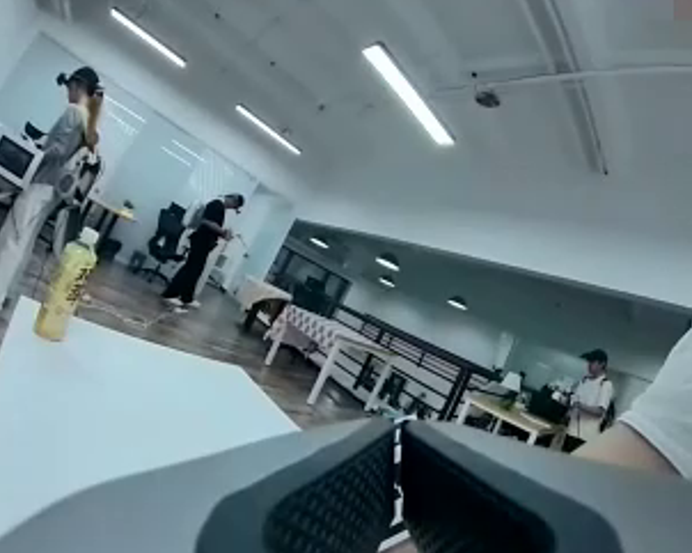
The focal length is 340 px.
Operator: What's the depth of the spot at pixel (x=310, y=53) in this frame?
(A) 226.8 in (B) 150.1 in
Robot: B
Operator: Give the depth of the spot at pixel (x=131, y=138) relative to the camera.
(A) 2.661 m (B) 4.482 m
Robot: B
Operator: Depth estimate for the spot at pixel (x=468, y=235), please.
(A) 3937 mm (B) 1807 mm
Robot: A
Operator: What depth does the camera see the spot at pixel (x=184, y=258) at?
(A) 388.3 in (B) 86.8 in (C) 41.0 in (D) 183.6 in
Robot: D
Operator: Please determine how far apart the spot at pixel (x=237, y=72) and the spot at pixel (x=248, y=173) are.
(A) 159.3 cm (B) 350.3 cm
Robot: A
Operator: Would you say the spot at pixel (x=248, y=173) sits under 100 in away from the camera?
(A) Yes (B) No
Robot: B
